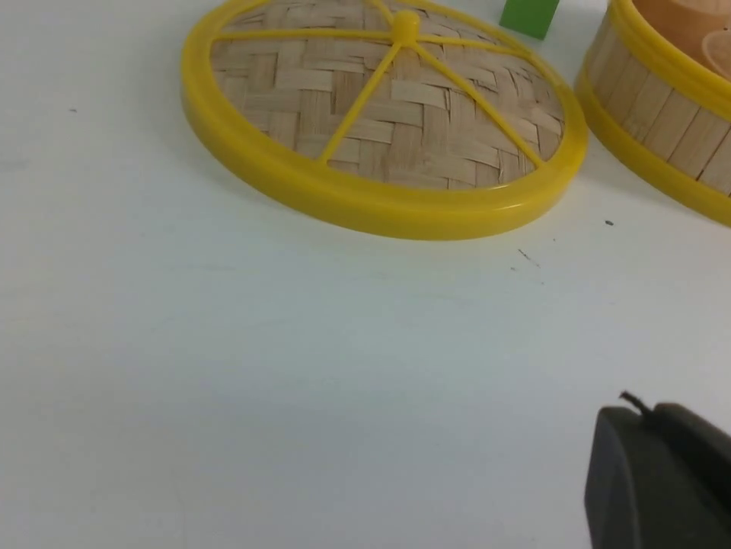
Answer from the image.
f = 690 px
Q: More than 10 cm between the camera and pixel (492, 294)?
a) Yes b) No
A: a
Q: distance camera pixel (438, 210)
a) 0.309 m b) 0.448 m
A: a
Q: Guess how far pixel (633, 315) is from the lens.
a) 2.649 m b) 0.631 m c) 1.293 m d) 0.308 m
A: d
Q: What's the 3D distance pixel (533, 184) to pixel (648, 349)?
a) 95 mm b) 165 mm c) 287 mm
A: a
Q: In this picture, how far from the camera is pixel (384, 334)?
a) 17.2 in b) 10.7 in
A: b
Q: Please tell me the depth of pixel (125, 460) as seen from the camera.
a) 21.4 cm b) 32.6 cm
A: a
